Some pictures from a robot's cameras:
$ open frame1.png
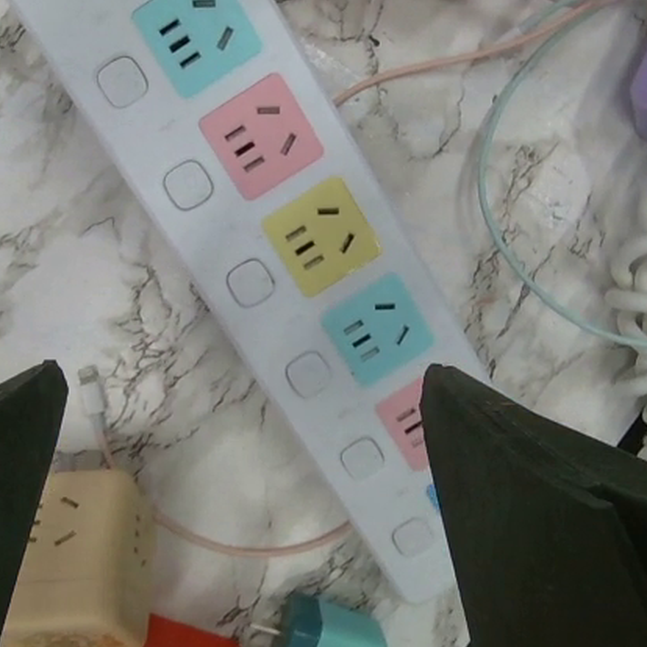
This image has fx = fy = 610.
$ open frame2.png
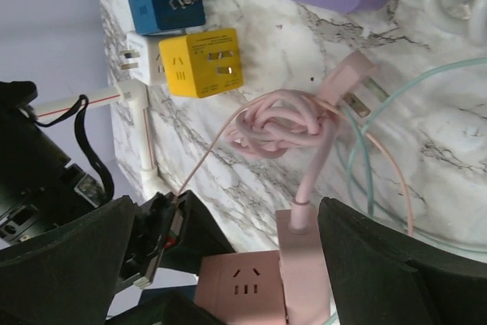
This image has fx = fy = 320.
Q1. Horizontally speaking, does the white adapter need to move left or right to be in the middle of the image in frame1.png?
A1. Right.

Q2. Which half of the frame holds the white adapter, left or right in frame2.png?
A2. Left.

